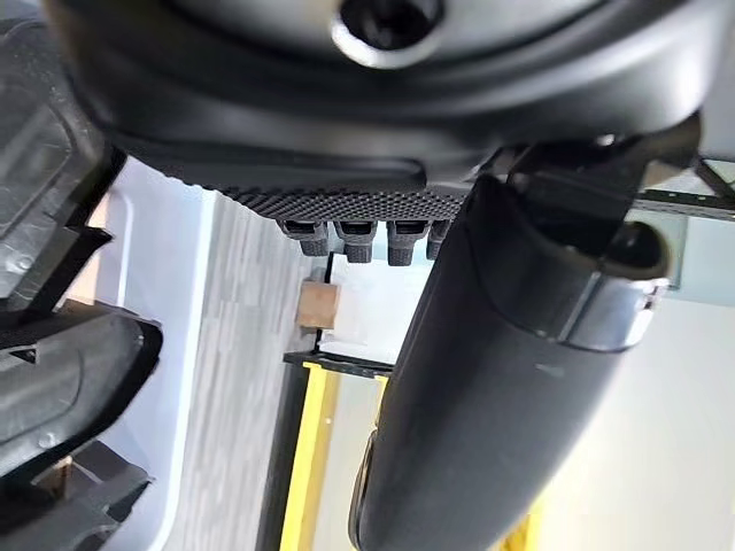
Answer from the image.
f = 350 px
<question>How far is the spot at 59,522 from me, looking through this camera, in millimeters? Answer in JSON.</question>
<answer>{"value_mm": 256}</answer>
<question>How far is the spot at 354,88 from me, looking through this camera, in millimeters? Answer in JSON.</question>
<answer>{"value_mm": 49}</answer>
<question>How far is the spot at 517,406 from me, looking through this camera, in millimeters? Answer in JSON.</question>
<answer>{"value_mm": 63}</answer>
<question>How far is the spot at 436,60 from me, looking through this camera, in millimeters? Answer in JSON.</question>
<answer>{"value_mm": 45}</answer>
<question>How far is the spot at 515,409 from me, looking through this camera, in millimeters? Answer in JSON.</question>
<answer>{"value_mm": 63}</answer>
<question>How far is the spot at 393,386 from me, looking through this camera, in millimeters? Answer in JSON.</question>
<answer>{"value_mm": 79}</answer>
